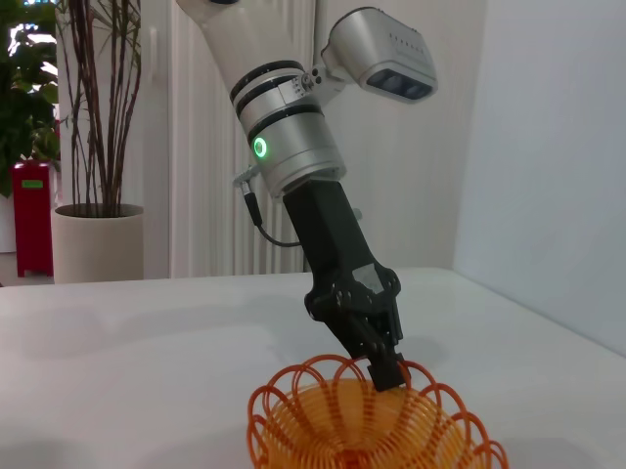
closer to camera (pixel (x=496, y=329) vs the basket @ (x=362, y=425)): The basket @ (x=362, y=425).
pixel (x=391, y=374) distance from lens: 34.5 cm.
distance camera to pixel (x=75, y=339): 52.9 cm.
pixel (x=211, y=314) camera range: 60.8 cm.
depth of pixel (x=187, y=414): 41.5 cm.
